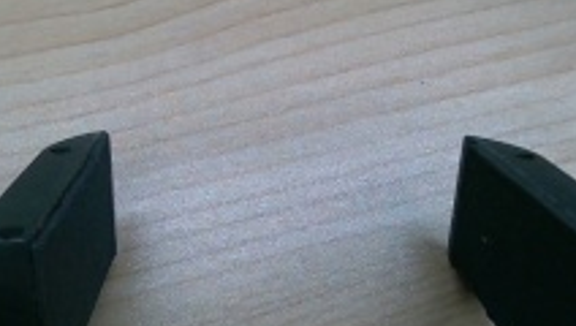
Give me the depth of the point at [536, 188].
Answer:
The point at [536, 188] appears at a camera distance of 3.1 inches.
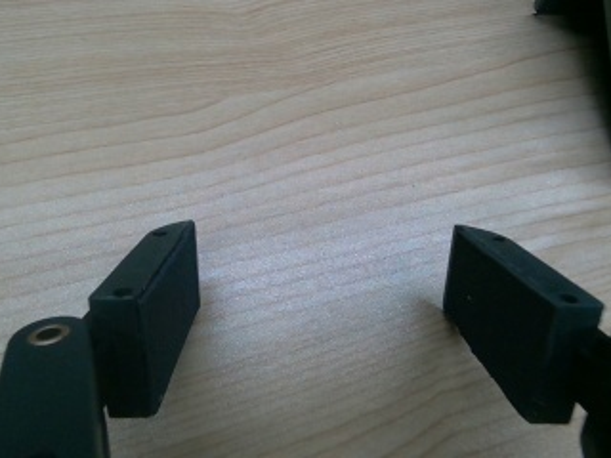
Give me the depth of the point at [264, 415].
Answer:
The point at [264, 415] appears at a camera distance of 3.7 inches.
